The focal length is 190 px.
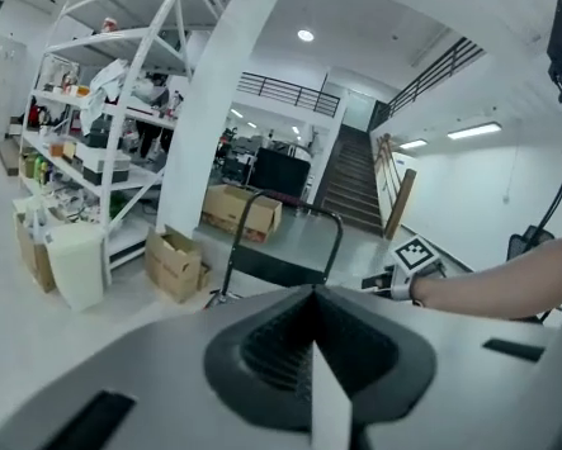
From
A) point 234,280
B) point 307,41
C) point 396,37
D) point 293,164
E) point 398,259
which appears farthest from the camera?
point 307,41

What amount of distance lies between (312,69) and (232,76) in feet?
23.01

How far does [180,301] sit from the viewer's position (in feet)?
3.91

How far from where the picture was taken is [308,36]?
4409mm

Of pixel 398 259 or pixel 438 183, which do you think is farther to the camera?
pixel 438 183

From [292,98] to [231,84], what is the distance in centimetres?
633.8

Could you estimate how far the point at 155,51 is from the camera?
0.81m

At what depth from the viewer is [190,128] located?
1.14 metres

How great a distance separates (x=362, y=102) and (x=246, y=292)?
866.6 centimetres

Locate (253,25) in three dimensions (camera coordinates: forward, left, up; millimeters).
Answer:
(974, 274, 1431)

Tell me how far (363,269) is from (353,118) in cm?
741.3

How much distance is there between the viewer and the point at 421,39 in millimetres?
3012

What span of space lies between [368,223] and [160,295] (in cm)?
314.6

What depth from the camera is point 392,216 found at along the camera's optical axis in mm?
2931

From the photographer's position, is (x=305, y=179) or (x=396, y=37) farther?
(x=396, y=37)

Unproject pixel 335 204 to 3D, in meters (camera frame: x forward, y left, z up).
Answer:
(3.437, -1.001, 0.363)

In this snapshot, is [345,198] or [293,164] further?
[345,198]

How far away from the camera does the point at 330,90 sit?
21.819ft

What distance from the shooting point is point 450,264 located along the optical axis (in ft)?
8.13

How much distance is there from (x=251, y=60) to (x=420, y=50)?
244.14 inches

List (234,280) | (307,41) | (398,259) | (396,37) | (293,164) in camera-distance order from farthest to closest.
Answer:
(307,41) > (396,37) > (293,164) > (234,280) > (398,259)

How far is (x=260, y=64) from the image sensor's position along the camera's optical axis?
5982mm

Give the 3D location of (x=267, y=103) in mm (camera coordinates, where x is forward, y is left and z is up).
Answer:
(6332, 650, 4498)
